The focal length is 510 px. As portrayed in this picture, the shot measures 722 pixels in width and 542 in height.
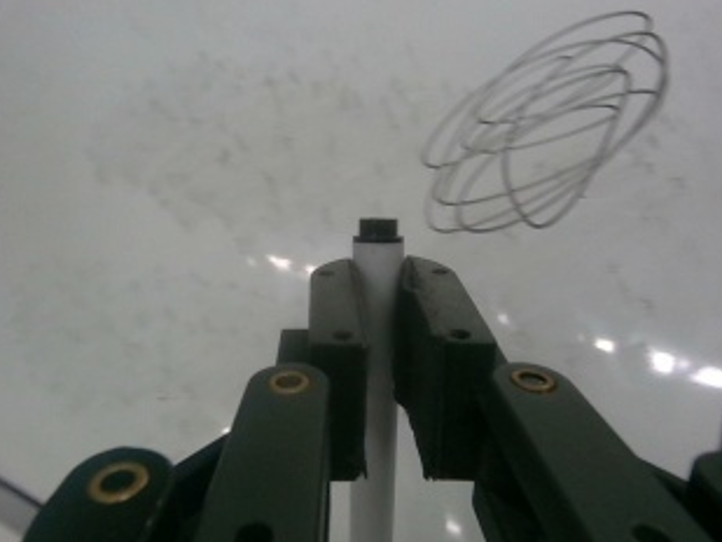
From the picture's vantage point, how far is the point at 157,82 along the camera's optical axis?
0.24 m

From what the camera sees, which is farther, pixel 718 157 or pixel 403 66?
pixel 403 66

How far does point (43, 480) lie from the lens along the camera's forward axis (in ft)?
0.67

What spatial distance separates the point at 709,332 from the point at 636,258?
2.8 centimetres

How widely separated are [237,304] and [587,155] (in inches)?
5.29

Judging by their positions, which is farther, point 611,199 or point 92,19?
point 92,19

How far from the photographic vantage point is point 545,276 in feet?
0.54

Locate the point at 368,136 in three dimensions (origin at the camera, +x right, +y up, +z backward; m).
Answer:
(0.002, 0.051, -0.195)

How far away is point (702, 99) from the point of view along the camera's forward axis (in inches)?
6.39

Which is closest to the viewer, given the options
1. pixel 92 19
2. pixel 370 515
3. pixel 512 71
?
pixel 370 515

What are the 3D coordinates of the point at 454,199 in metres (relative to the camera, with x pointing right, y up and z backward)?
(0.032, 0.025, -0.179)

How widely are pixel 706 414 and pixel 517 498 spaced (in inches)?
4.08

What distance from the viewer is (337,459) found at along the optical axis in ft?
0.26

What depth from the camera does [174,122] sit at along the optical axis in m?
0.23

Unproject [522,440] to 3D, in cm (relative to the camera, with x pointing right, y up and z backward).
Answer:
(2.0, -2.1, -6.3)

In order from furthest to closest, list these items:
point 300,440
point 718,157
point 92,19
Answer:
1. point 92,19
2. point 718,157
3. point 300,440

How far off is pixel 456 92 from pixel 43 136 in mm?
210

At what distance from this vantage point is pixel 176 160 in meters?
0.22

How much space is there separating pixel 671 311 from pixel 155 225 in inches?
7.62

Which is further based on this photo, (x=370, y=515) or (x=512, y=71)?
(x=512, y=71)

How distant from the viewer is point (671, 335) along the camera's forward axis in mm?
149

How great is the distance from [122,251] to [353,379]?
0.581 feet

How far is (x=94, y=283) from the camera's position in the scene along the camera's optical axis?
219 mm
